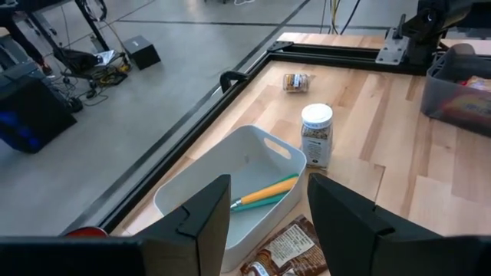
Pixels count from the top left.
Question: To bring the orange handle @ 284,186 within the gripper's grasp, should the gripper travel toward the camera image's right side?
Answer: Yes.

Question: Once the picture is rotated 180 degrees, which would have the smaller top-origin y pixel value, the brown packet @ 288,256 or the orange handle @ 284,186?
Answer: The brown packet.

